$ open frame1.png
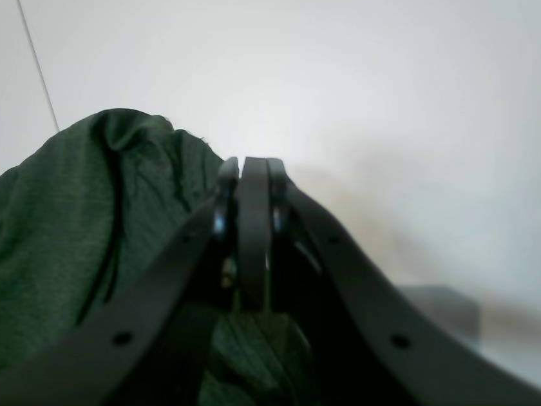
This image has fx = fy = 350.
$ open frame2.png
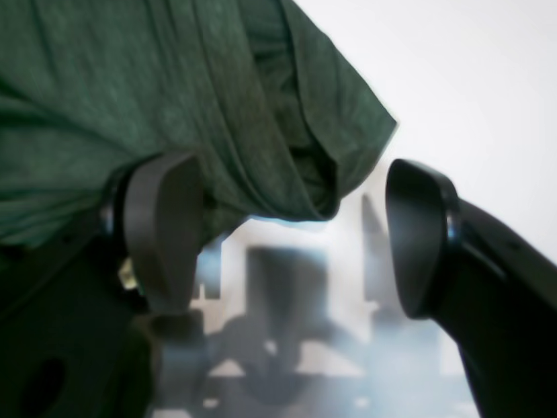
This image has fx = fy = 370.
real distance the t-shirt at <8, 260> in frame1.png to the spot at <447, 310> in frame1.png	22.7cm
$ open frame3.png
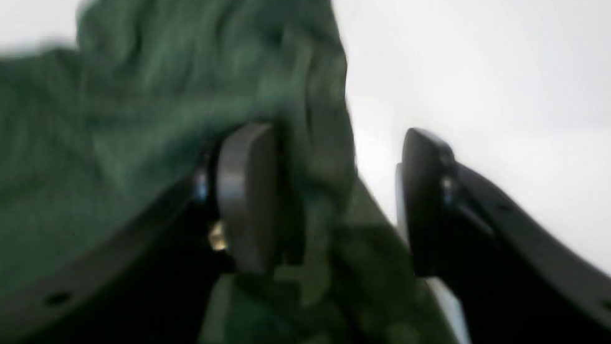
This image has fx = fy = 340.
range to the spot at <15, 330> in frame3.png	4.8cm
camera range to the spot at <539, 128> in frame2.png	15.7cm
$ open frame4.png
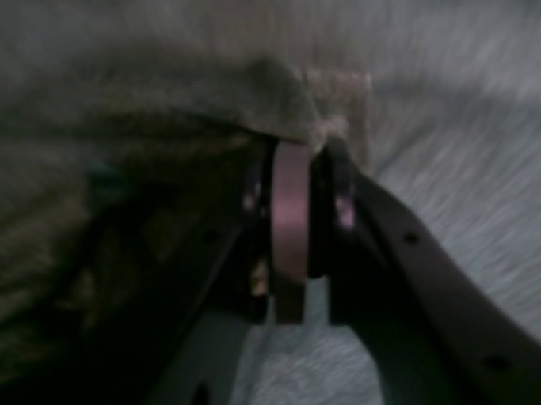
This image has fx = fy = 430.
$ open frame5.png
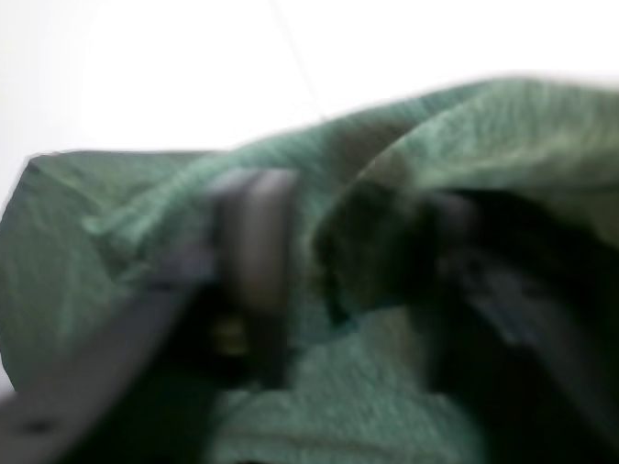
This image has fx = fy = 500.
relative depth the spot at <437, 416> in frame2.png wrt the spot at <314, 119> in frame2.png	2.6cm
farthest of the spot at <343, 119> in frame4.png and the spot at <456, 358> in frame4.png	The spot at <343, 119> in frame4.png
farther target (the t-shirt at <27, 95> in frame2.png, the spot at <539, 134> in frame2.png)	The spot at <539, 134> in frame2.png
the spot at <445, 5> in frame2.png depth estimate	15.2cm
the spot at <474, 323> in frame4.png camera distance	5.9cm
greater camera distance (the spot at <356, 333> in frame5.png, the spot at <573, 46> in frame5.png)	The spot at <356, 333> in frame5.png
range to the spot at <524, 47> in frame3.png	15.7cm
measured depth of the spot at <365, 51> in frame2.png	15.2cm
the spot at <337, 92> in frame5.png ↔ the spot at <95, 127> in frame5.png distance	15.7cm
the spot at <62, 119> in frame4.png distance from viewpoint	16.2cm
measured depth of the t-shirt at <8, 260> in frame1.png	18.3cm
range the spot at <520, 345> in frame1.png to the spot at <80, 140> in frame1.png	23.5cm
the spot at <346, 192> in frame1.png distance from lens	18.3cm
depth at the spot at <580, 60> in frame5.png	10.0cm
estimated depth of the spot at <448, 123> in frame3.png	15.9cm
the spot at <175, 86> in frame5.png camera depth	20.3cm
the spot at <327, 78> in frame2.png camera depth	13.5cm
